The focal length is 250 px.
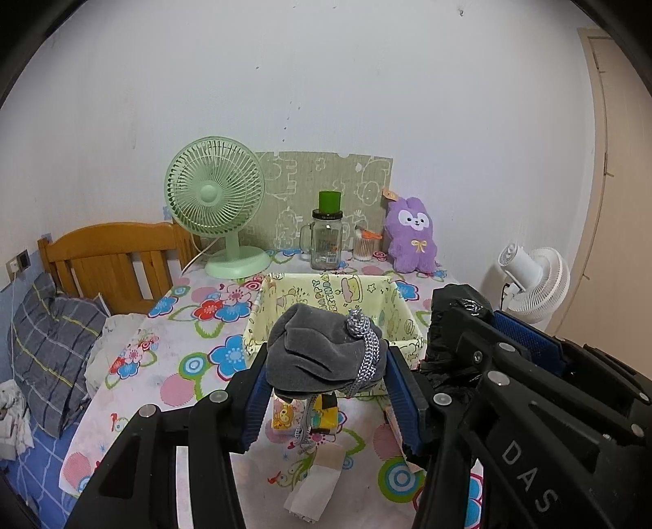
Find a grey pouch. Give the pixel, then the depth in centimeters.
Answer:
(322, 354), 9.5 centimeters

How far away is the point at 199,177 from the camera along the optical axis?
15.73 inches

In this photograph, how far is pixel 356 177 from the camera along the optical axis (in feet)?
2.12

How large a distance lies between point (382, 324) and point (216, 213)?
36.9cm

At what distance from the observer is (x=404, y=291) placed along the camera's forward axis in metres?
0.54

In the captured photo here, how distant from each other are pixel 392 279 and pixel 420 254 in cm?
27.6

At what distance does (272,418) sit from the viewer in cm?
24.0

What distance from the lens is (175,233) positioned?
62.6 cm

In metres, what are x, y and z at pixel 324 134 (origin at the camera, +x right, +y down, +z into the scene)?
(-0.012, -0.401, 0.582)

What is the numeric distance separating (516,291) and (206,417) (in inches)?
35.96

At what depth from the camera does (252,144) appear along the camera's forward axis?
0.58 metres

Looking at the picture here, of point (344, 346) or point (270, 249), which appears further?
point (270, 249)

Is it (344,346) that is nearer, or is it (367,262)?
(344,346)

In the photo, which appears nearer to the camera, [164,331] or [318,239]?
[164,331]

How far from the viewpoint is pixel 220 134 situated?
21.59 inches

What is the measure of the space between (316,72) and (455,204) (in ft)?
1.89

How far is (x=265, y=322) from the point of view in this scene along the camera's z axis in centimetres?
32.1

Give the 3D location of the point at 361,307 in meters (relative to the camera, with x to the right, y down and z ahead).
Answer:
(0.052, 0.036, 0.395)
